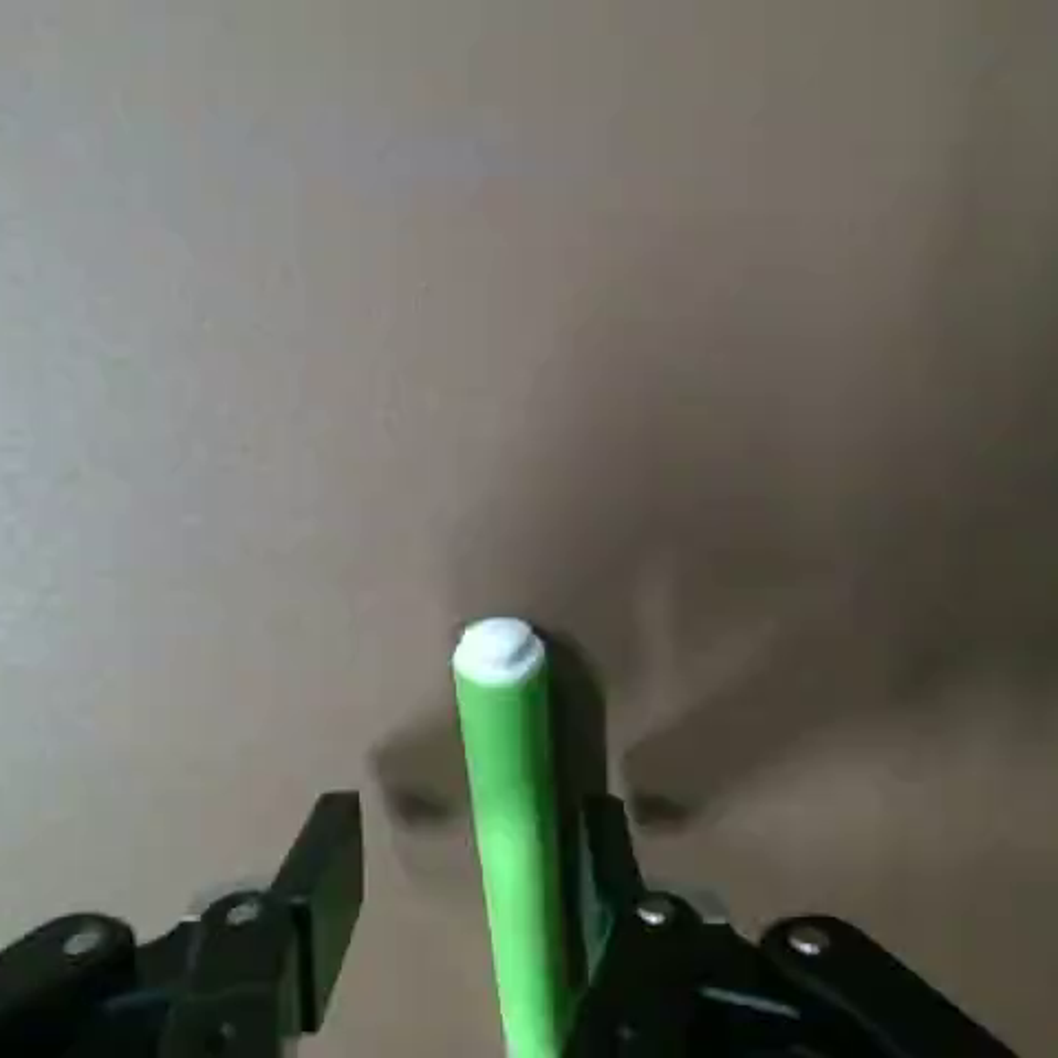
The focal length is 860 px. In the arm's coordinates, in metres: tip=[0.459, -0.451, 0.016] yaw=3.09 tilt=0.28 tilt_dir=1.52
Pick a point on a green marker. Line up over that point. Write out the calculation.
Green marker: at (519, 818)
Spot straight below the gripper: (474, 831)
Error right in the image ≈ 0.008 m
Error up in the image ≈ 0.005 m
Image right, in the arm's axes = (cos(yaw), sin(yaw)) = (cos(3.09), sin(3.09)) = (-0.999, 0.052)
Image up, in the arm's axes = (-sin(yaw), cos(yaw)) = (-0.052, -0.999)
Move = error right * image right + error up * image up = 0.008 * (-0.999, 0.052) + 0.005 * (-0.052, -0.999) = (-0.008, -0.005) m
Goal = tip + move = (0.459, -0.451) + (-0.008, -0.005) = (0.451, -0.456) m
Distance to move = sqrt((-0.008)^2 + (-0.005)^2) = 0.009 m
Lined up to begin with (within 0.02 m)? 0.009 < 0.02, so yes
